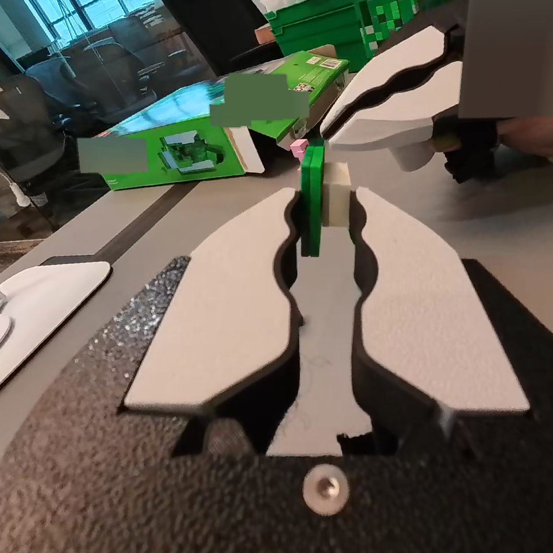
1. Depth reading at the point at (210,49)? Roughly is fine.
1.24 meters
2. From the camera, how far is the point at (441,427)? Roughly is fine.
0.06 meters
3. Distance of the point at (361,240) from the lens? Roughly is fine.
0.10 meters
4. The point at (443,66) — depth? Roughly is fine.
0.18 meters
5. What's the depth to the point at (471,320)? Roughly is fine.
0.08 meters
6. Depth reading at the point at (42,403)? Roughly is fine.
0.07 meters
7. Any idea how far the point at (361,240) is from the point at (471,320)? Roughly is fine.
0.03 meters
